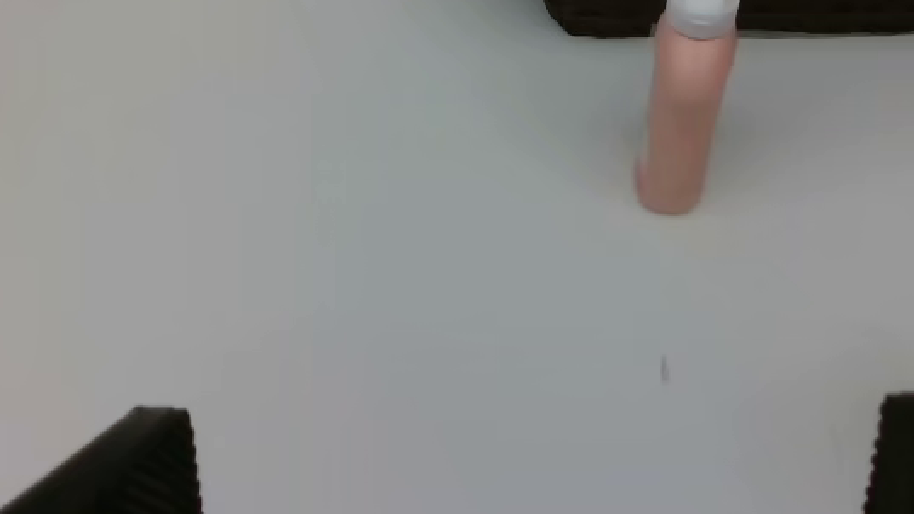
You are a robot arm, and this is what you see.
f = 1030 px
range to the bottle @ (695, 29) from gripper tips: 291mm
